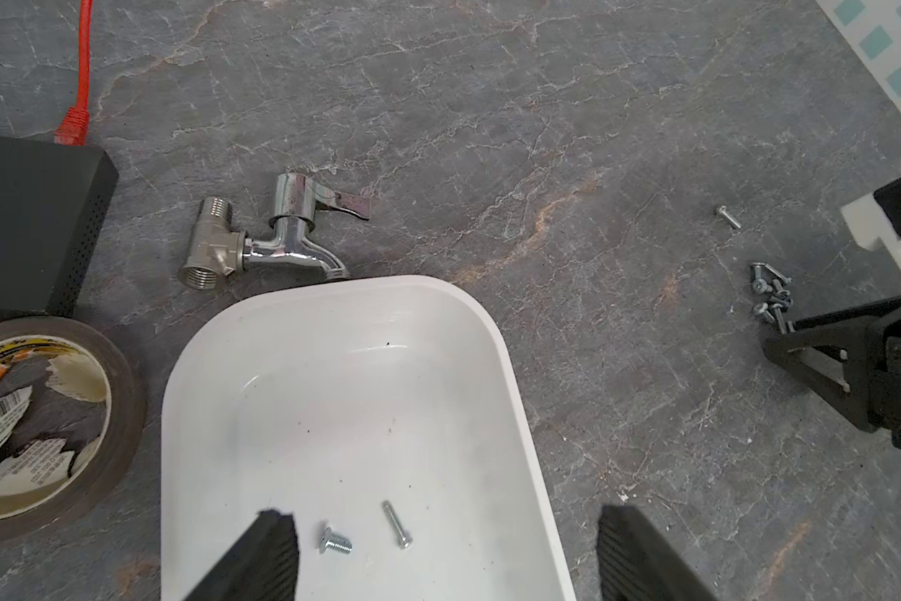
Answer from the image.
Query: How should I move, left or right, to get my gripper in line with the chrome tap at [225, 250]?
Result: left
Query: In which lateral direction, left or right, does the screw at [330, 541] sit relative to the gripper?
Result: left
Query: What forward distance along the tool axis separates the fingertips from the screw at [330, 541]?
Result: 10.0 cm
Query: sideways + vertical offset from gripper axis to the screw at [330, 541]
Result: left by 5.7 cm and down by 14.4 cm
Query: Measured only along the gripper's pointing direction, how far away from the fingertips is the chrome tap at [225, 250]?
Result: 19.8 cm
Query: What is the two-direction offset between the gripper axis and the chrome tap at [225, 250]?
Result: left by 12.8 cm and down by 3.4 cm
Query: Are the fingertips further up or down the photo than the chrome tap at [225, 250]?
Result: down
